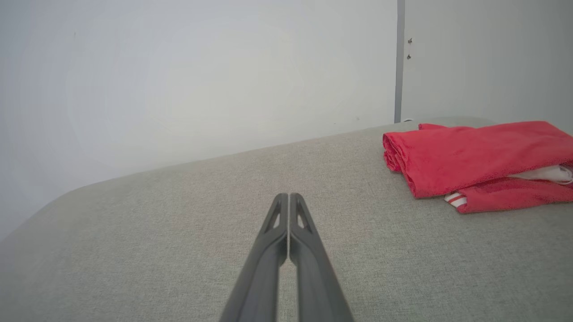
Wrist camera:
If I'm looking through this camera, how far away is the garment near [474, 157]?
25.6 cm.
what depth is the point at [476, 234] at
21.0 cm.
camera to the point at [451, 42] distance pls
52.8 cm.
